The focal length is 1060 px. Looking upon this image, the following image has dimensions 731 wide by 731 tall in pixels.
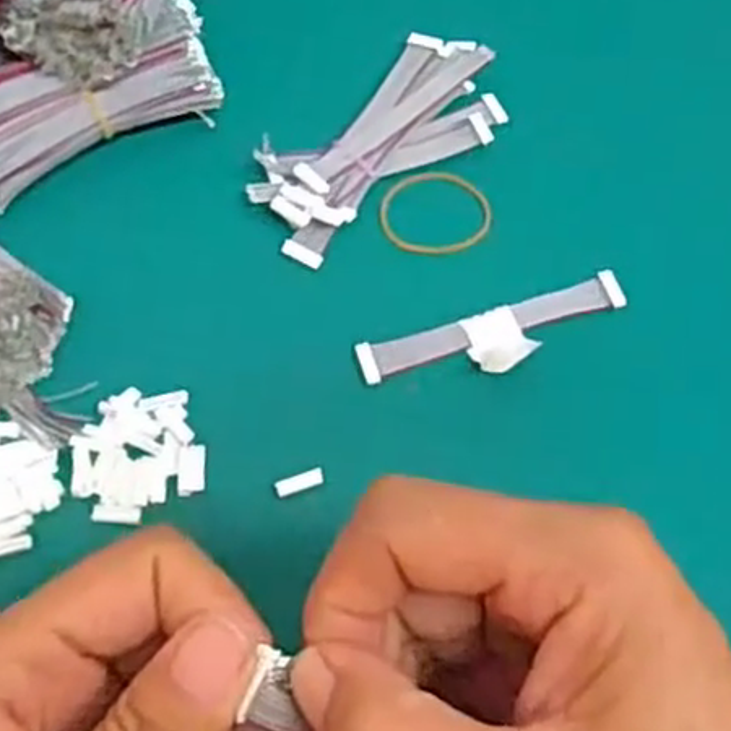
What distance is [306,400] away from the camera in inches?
13.63

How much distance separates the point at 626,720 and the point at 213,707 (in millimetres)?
76

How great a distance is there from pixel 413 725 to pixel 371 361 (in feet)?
0.517

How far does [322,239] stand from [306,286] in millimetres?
17

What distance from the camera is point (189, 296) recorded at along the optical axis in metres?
0.352

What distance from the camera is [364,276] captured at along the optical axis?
36.0 centimetres

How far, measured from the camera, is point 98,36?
0.333m

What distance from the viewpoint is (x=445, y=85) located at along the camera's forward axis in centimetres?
37.8

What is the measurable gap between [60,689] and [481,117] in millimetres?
236

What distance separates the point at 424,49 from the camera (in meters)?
0.390

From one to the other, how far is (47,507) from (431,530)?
0.512 feet

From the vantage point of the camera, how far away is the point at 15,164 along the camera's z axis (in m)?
0.353

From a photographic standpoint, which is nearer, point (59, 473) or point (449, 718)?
point (449, 718)

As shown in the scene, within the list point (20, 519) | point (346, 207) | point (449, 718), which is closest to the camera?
point (449, 718)

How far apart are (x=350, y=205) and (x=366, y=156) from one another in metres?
0.020

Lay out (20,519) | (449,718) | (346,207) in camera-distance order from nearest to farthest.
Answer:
(449,718), (20,519), (346,207)

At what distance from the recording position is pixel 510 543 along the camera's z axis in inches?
8.08

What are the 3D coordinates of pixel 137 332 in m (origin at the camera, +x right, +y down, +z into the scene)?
(-0.073, -0.011, 0.347)

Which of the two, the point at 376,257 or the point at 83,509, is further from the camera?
the point at 376,257

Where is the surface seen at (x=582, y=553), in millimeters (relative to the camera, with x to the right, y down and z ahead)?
(40, 34, 202)

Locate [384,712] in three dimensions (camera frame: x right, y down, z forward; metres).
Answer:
(0.004, 0.060, 0.198)

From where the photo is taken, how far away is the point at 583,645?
20.0 centimetres

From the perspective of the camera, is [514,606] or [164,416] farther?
[164,416]
